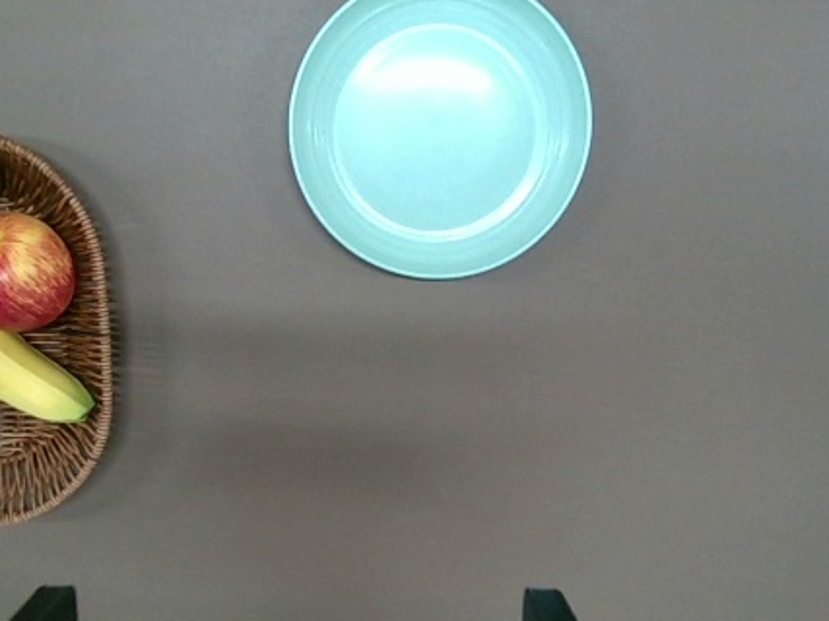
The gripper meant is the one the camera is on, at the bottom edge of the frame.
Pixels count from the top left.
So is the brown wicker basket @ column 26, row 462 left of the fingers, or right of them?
left
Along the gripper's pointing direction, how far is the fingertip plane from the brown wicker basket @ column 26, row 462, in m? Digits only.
0.373
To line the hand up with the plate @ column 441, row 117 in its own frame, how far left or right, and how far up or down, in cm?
right 7.1; up 16.8
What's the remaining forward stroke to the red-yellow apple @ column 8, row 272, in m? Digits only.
0.299
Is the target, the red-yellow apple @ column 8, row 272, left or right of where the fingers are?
left
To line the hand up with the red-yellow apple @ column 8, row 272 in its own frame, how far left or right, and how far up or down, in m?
left 0.198; up 0.066
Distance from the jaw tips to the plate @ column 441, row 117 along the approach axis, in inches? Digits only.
14.1
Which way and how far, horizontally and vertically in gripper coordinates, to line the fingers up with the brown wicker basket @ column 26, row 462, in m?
left 0.225; down 0.074
